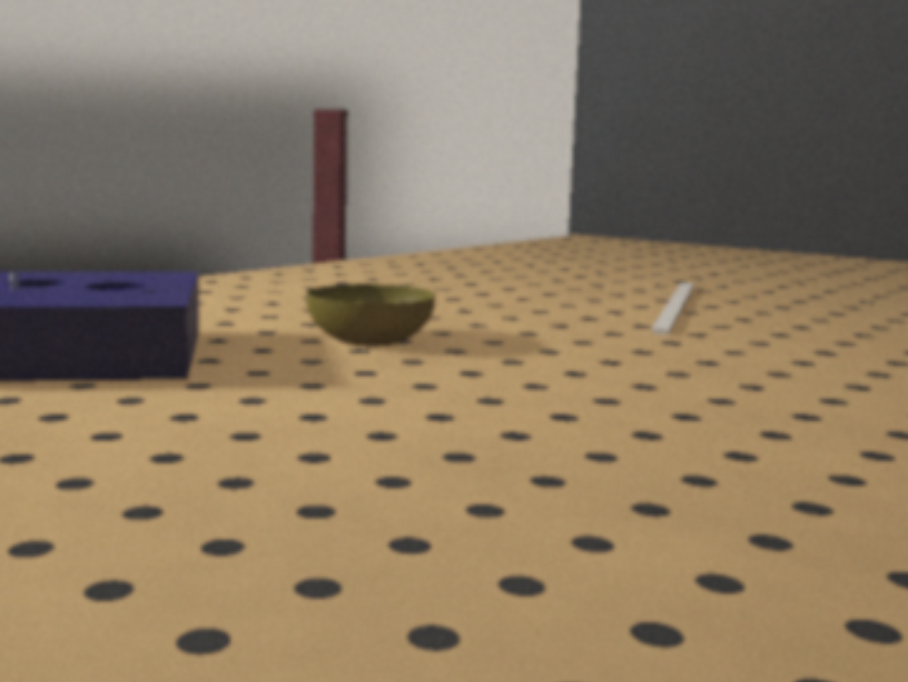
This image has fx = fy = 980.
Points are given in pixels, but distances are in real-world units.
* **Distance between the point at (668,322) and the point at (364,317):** 0.25 m
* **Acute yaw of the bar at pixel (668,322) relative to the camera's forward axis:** 16 degrees
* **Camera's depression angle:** 11 degrees
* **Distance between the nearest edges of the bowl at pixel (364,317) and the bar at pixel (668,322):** 0.16 m
